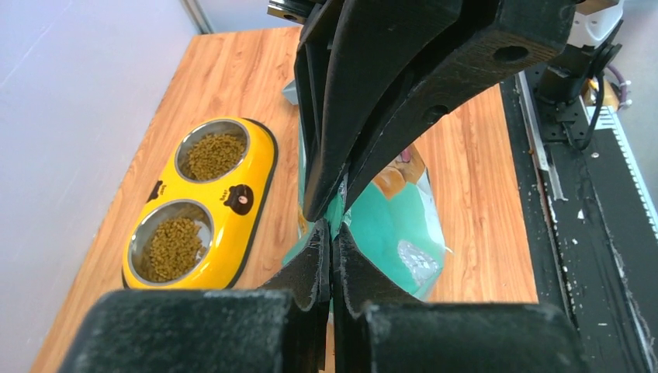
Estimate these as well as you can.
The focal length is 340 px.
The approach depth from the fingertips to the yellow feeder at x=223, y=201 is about 23.4 centimeters.
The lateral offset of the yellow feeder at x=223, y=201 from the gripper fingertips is 17.4 centimeters to the left.
